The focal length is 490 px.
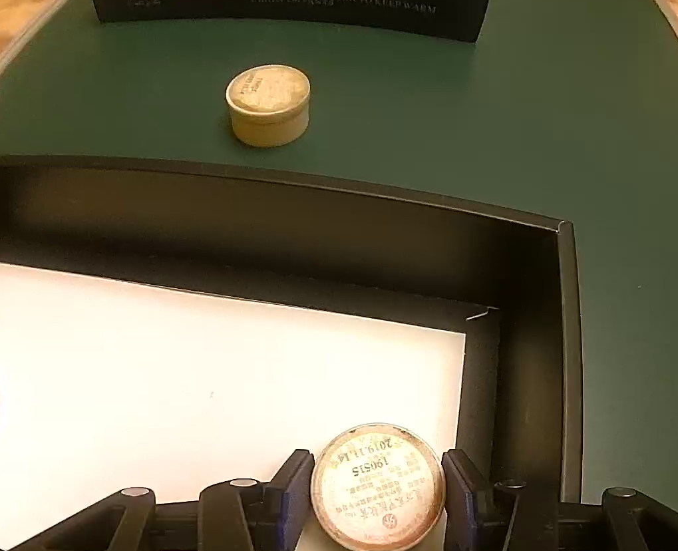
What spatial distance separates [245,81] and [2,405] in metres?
0.186

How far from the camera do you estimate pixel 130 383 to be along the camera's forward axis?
17.7cm

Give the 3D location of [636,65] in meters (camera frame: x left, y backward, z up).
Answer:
(-0.223, -0.311, 0.172)

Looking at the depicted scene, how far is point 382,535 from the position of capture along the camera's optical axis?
0.117 m

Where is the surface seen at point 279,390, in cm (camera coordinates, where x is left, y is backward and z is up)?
(2.2, -17.8, -4.2)

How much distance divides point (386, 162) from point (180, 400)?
14.5cm

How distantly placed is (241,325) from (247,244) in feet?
0.103

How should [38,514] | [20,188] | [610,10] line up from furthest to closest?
1. [610,10]
2. [20,188]
3. [38,514]

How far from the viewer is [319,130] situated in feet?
0.813

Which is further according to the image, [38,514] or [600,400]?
[600,400]

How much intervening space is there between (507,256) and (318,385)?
82 mm

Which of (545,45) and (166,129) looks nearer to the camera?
(166,129)

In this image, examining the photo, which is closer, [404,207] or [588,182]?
[404,207]

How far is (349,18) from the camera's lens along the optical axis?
297mm

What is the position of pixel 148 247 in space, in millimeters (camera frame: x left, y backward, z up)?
(79, -196, 13)

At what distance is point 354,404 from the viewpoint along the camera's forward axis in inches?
6.91

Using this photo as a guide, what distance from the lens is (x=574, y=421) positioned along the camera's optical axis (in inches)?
4.55

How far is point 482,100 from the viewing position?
26.7 centimetres

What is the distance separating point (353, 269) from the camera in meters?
0.188

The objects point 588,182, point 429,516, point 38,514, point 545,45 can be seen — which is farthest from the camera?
point 545,45

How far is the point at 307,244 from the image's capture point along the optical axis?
0.180m

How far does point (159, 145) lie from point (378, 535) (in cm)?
21.2

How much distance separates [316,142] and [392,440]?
0.527 feet
